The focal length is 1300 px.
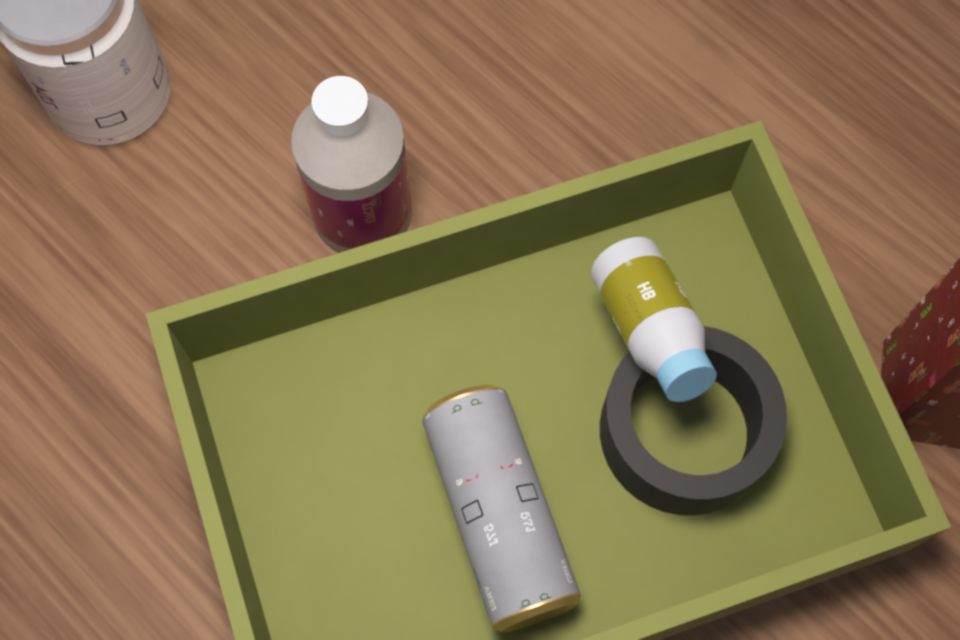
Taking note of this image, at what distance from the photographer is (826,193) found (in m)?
0.849

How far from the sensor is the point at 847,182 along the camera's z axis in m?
0.852

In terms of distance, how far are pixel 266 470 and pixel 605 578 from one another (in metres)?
0.212

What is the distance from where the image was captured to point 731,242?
32.85 inches

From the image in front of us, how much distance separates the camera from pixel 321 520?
2.539 feet

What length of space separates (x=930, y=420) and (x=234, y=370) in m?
0.416

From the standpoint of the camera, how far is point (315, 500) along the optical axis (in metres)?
0.778

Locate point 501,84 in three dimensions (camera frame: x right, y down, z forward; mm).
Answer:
(14, -159, 876)

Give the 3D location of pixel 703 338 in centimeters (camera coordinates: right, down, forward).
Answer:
(12.4, 1.0, 72.4)

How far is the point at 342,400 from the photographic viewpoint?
799 millimetres

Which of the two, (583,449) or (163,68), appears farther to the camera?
(163,68)

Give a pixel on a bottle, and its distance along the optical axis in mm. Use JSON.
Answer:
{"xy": [654, 317], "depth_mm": 718}

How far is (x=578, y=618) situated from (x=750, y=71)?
38.4 centimetres

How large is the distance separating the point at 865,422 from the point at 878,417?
0.022 metres

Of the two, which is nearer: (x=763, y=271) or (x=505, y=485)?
(x=505, y=485)

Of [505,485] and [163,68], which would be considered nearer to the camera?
[505,485]

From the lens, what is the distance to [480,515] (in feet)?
2.380

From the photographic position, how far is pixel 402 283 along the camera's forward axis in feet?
2.636
